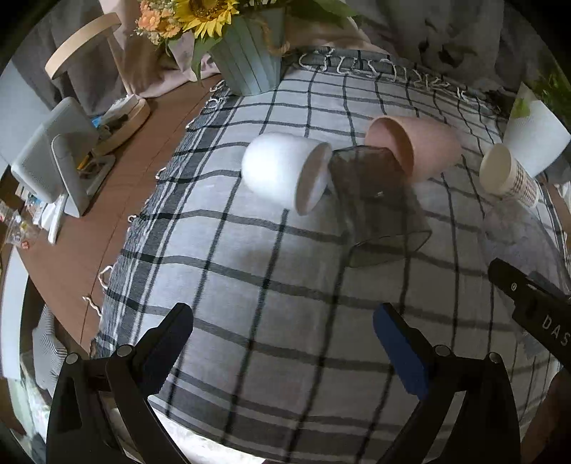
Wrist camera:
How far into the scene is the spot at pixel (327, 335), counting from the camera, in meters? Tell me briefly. Measured from the camera, the spot at pixel (327, 335) is 0.16 m away.
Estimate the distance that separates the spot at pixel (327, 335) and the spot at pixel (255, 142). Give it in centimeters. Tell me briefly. From the spot at pixel (327, 335) to the spot at pixel (255, 142) it is 17 cm.
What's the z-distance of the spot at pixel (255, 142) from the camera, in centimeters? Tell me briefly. Along the camera's viewing axis, the spot at pixel (255, 142) is 17 cm out.
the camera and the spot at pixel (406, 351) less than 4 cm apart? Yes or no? no
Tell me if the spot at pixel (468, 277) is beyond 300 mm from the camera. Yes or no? no
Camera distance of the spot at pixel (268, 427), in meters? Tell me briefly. From the viewpoint of this photo, the spot at pixel (268, 427) is 0.13 m away.
